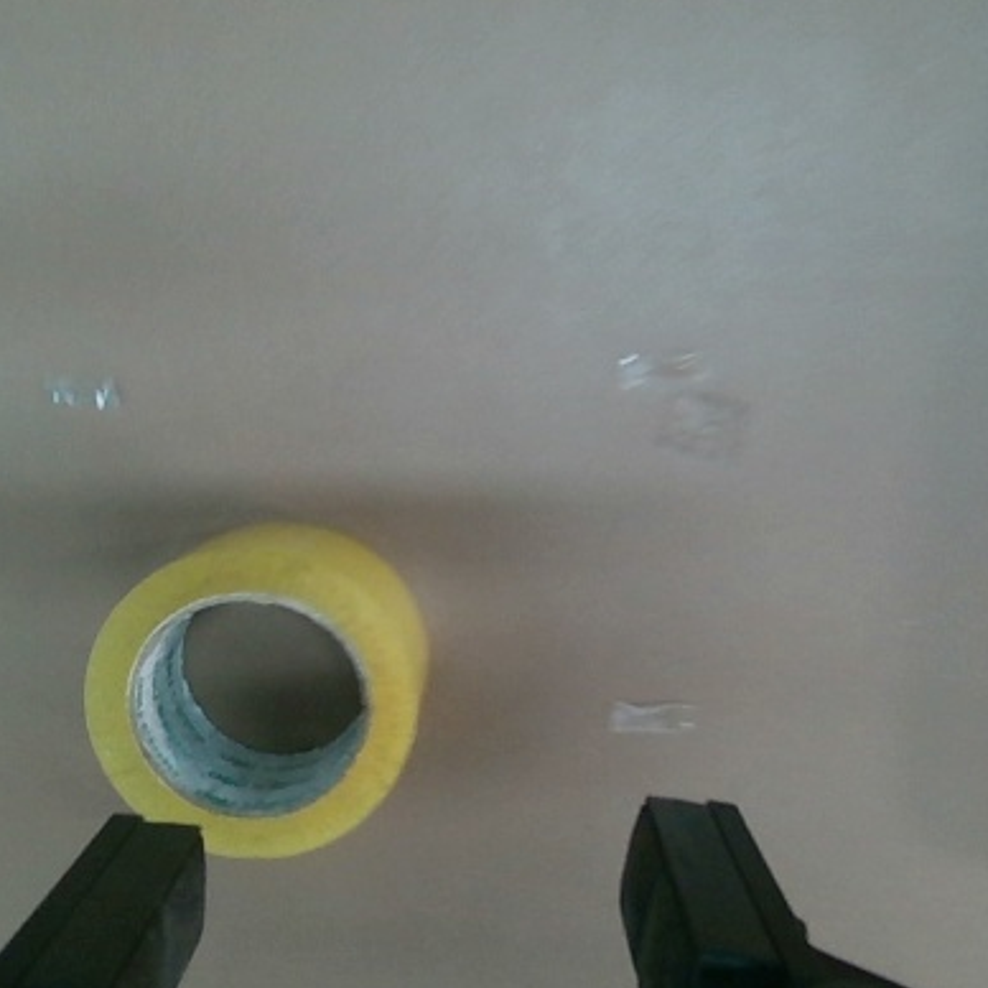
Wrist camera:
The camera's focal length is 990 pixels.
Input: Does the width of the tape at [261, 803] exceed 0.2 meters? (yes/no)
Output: No
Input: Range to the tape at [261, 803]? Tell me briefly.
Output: The tape at [261, 803] sits 0.340 meters from the camera.
